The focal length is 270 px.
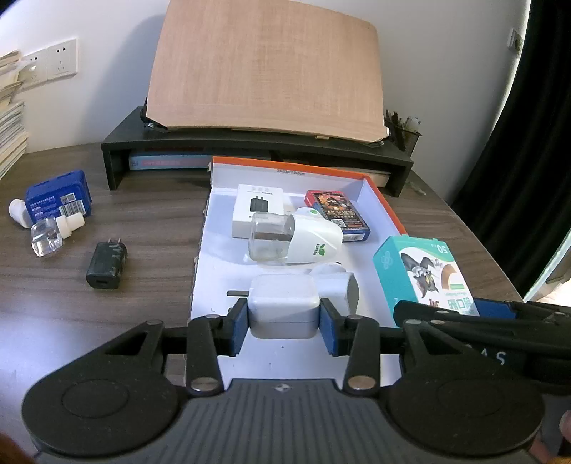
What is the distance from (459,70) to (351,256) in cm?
64.6

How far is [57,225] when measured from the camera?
0.22 m

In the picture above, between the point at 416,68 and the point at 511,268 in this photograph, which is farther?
the point at 511,268

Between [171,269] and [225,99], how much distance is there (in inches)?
9.89

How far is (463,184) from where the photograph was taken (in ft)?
2.55

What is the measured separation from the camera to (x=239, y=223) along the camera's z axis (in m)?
0.28

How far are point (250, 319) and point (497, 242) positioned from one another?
80.9 centimetres

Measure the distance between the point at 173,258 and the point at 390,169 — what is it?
38.2cm

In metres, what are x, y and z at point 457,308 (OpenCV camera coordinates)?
(0.126, 0.047, 0.161)

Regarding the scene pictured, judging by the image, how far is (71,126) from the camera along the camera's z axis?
402mm

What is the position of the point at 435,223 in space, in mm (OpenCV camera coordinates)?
(267, -36, 419)

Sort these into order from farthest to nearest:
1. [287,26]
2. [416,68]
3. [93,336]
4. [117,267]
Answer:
[416,68]
[287,26]
[117,267]
[93,336]

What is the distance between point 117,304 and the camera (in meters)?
0.21

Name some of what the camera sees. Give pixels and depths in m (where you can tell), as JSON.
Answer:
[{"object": "blue box", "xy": [58, 198], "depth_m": 0.232}, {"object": "round white adapter", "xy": [339, 282], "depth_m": 0.193}, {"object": "vaporizer", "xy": [296, 243], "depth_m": 0.254}, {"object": "white carton", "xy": [256, 209]}, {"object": "orange-rimmed box", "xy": [384, 206], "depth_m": 0.329}, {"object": "black plug", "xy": [106, 265], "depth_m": 0.211}]

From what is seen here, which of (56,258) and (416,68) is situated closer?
(56,258)

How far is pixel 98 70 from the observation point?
0.35m

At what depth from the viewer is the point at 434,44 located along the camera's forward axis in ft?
1.43

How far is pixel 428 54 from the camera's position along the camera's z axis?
0.46m
